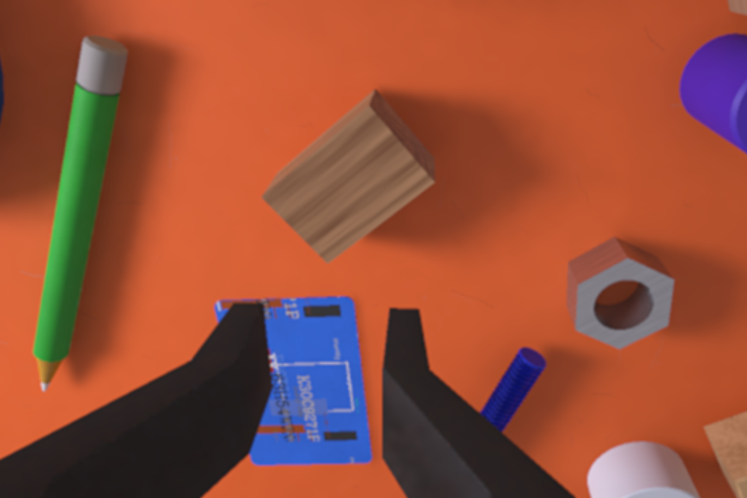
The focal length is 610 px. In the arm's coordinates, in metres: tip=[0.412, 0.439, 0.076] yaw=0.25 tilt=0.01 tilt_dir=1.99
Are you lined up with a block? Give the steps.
Block: at (351, 178)
Where the gripper would land: (366, 199)
Offset right in the image ≈ -0.005 m
Offset up in the image ≈ 0.008 m
Image right, in the arm's axes = (cos(yaw), sin(yaw)) = (cos(0.25), sin(0.25)) = (0.969, 0.247)
Image up, in the arm's axes = (-sin(yaw), cos(yaw)) = (-0.247, 0.969)
Move = offset right × image right + offset up × image up = -0.005 × (0.969, 0.247) + 0.008 × (-0.247, 0.969) = (-0.007, 0.007) m
Goal = tip + move = (0.412, 0.439) + (-0.007, 0.007) = (0.405, 0.446) m
Distance to move = √((-0.007)² + 0.007²) = 0.010 m
Lined up (within 0.02 m)? 0.010 < 0.02, so yes
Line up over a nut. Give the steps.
Nut: at (629, 311)
Where the gripper would land: (366, 199)
Offset right in the image ≈ 0.094 m
Offset up in the image ≈ -0.046 m
Image right, in the arm's axes = (cos(yaw), sin(yaw)) = (cos(0.25), sin(0.25)) = (0.969, 0.247)
Image up, in the arm's axes = (-sin(yaw), cos(yaw)) = (-0.247, 0.969)
Move = offset right × image right + offset up × image up = 0.094 × (0.969, 0.247) + (-0.046) × (-0.247, 0.969) = (0.102, -0.021) m
Goal = tip + move = (0.412, 0.439) + (0.102, -0.021) = (0.514, 0.418) m
Distance to move = √(0.102² + (-0.021)²) = 0.104 m
Lined up to begin with (within 0.02 m)? 0.104 ≥ 0.02, so no
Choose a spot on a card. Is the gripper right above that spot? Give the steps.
Card: at (312, 384)
Where the gripper would land: (366, 199)
Offset right in the image ≈ -0.025 m
Offset up in the image ≈ -0.092 m
Image right, in the arm's axes = (cos(yaw), sin(yaw)) = (cos(0.25), sin(0.25)) = (0.969, 0.247)
Image up, in the arm's axes = (-sin(yaw), cos(yaw)) = (-0.247, 0.969)
Move = offset right × image right + offset up × image up = -0.025 × (0.969, 0.247) + (-0.092) × (-0.247, 0.969) = (-0.002, -0.095) m
Goal = tip + move = (0.412, 0.439) + (-0.002, -0.095) = (0.410, 0.344) m
Distance to move = √((-0.002)² + (-0.095)²) = 0.095 m
Lined up (within 0.02 m)? 0.095 ≥ 0.02, so no
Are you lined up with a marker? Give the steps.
Marker: at (78, 198)
Where the gripper would land: (366, 199)
Offset right in the image ≈ -0.098 m
Offset up in the image ≈ -0.007 m
Image right, in the arm's axes = (cos(yaw), sin(yaw)) = (cos(0.25), sin(0.25)) = (0.969, 0.247)
Image up, in the arm's axes = (-sin(yaw), cos(yaw)) = (-0.247, 0.969)
Move = offset right × image right + offset up × image up = -0.098 × (0.969, 0.247) + (-0.007) × (-0.247, 0.969) = (-0.093, -0.031) m
Goal = tip + move = (0.412, 0.439) + (-0.093, -0.031) = (0.319, 0.408) m
Distance to move = √((-0.093)² + (-0.031)²) = 0.098 m
Lined up (within 0.02 m)? 0.098 ≥ 0.02, so no
